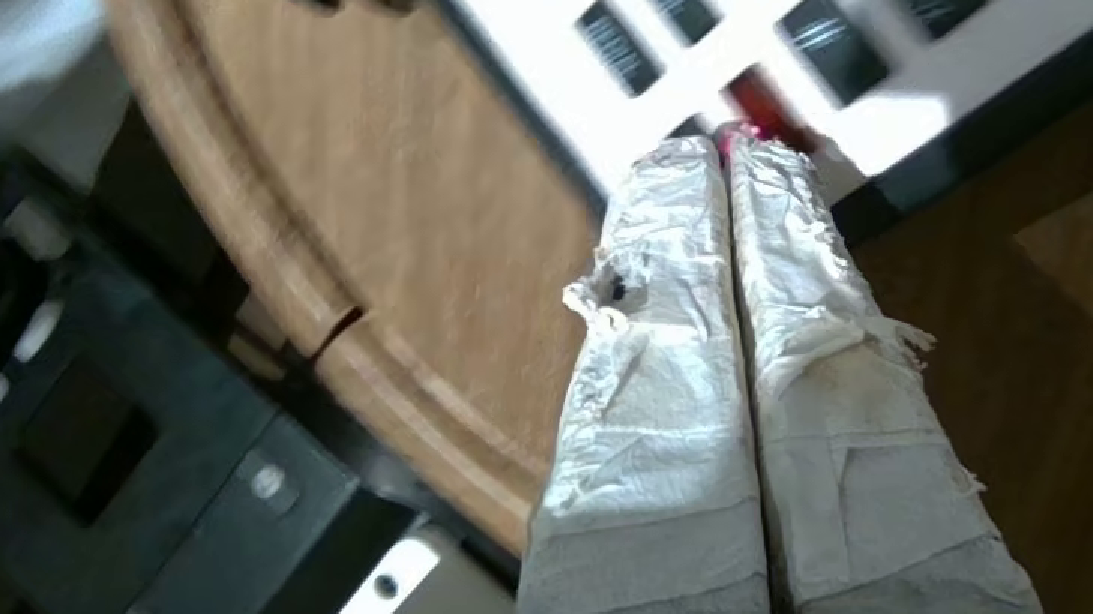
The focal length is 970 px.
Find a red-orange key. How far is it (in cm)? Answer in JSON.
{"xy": [755, 107], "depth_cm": 13.7}
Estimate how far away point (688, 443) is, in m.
0.08
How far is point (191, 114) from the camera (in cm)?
22.2
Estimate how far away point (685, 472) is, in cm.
7.9
